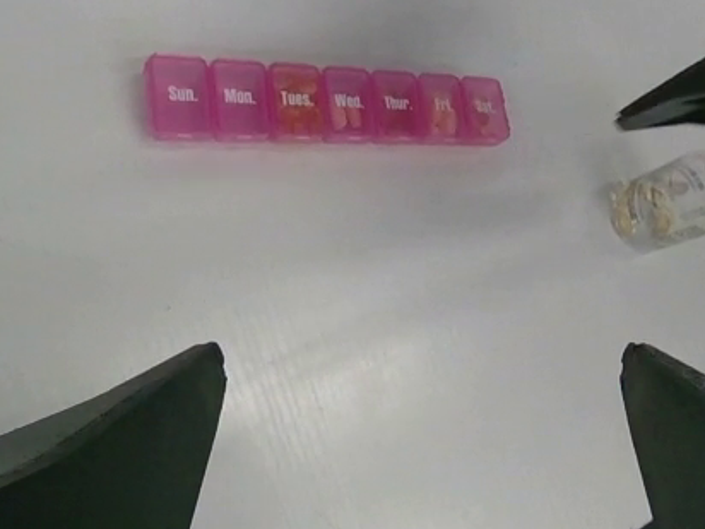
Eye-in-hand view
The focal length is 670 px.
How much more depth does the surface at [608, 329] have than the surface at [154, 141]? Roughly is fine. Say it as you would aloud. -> Seven centimetres.
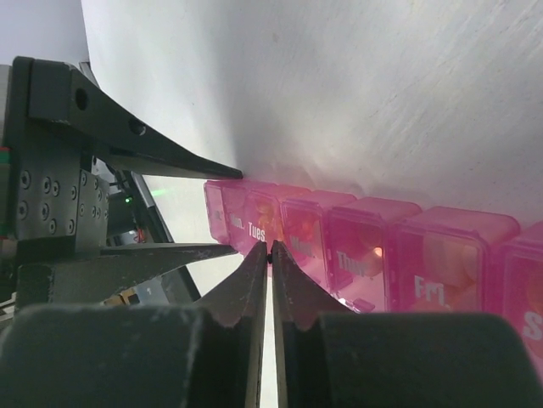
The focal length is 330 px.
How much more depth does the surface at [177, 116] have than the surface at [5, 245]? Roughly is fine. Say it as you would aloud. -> Seventeen centimetres.
